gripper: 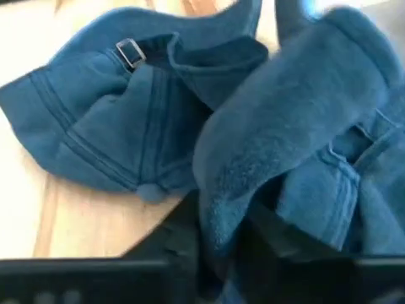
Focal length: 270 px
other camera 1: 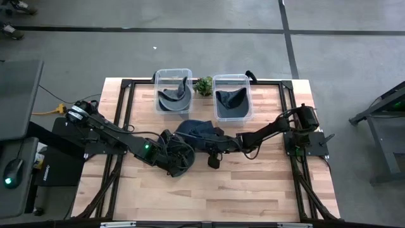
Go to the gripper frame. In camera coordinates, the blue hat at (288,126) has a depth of 8.2 centimeters.
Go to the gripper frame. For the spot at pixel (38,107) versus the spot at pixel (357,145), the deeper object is the spot at pixel (38,107).
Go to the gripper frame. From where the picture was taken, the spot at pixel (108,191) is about 17.5 centimeters away.
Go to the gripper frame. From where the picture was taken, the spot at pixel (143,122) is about 17.3 centimeters away.
